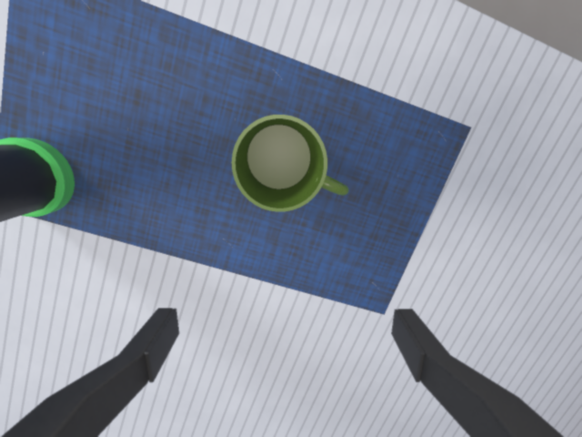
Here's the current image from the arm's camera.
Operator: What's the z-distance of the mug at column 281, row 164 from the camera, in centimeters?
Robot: About 35.0 centimeters from the camera.
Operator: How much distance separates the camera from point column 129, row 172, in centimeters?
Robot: Its depth is about 34.8 centimeters.
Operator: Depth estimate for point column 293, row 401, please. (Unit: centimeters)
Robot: 45.2 centimeters, roughly.
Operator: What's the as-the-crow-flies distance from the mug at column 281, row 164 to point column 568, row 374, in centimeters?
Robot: Somewhere around 57.0 centimeters.
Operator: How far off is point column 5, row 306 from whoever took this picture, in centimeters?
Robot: I'd say 38.6 centimeters.
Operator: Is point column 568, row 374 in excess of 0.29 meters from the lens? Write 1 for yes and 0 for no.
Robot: 1
